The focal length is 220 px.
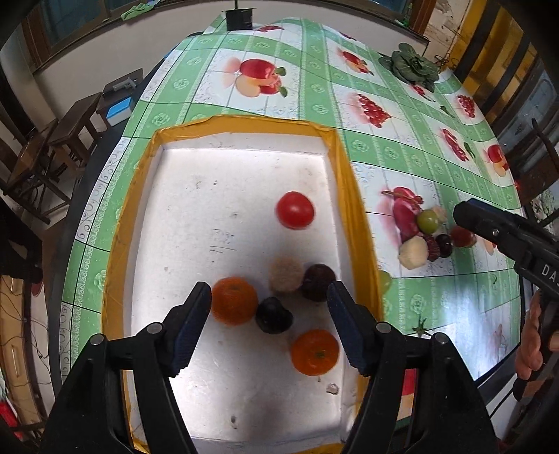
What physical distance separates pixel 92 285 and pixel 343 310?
0.199 metres

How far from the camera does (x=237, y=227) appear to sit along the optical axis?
0.184 meters

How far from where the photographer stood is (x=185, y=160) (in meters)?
0.204

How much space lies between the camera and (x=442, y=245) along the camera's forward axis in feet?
0.581

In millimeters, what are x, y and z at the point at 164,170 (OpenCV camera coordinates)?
(-107, -60, 197)

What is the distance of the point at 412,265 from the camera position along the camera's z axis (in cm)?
17.5

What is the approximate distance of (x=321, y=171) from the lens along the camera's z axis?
21.7 centimetres

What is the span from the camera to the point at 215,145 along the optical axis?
20.8 centimetres

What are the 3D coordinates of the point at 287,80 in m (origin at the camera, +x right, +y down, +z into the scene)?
(0.028, -0.222, 0.267)

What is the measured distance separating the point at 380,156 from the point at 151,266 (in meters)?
0.285

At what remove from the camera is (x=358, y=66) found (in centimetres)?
34.8

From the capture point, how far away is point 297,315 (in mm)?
160

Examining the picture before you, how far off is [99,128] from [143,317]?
1.593 meters

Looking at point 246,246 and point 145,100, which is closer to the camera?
point 246,246

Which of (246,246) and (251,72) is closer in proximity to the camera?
(246,246)

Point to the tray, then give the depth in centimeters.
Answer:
[353, 209], 16.6 centimeters

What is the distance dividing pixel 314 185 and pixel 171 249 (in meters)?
0.149

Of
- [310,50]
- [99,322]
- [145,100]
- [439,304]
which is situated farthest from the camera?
[310,50]
